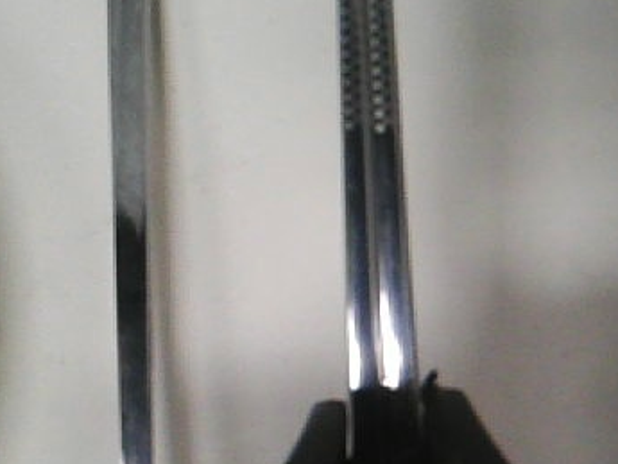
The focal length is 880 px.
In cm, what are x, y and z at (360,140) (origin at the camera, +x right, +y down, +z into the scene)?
(0.6, -1.1, 10.9)

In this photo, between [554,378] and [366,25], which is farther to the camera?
[554,378]

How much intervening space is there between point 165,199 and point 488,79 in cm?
6.8

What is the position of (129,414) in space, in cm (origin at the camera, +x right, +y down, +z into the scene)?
(-3.5, 3.5, 17.5)

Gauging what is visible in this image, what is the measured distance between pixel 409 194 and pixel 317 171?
1.9 cm

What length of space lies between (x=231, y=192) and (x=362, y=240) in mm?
72

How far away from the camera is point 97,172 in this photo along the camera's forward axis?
0.183 m

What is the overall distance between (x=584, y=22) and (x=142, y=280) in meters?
0.098

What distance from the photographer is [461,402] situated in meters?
0.111

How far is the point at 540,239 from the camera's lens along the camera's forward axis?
161 mm

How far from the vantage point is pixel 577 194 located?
160 millimetres

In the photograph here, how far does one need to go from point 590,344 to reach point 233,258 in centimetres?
7.0

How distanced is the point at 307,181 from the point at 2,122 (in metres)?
0.066

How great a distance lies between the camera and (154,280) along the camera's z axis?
0.178m

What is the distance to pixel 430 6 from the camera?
16.9 centimetres

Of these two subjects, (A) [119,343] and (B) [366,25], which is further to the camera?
(A) [119,343]

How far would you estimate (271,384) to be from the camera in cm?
17.1

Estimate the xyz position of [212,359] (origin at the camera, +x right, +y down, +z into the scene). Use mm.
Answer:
(-19, 25, 174)

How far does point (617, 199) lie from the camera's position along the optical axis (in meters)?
0.158

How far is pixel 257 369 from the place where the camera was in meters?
0.172

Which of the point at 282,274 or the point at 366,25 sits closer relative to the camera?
the point at 366,25
